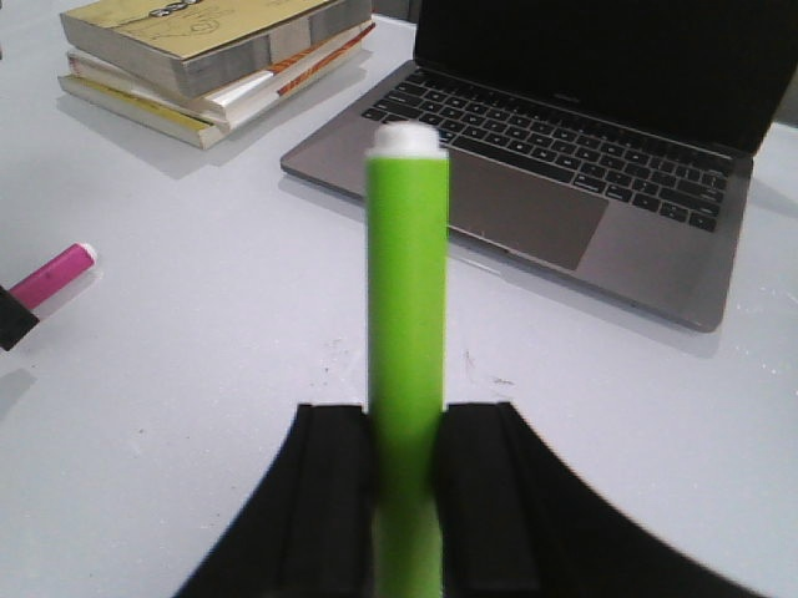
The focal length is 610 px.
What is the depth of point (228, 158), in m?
0.455
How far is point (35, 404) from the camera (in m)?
0.295
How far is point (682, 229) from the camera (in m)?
0.410
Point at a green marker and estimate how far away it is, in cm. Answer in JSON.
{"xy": [405, 165], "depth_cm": 9.7}
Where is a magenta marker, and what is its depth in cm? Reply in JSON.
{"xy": [79, 256], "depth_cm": 35.1}
